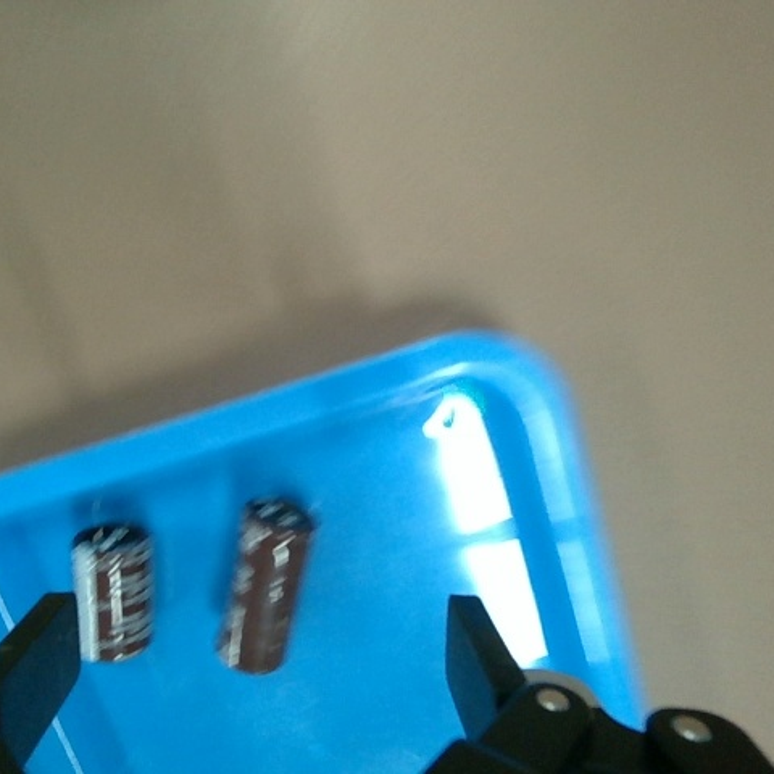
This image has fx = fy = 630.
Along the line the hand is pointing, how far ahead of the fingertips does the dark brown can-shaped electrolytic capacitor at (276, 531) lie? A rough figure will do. 55 mm
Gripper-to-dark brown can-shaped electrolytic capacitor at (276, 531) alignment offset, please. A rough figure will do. right: 1 mm / up: 9 mm
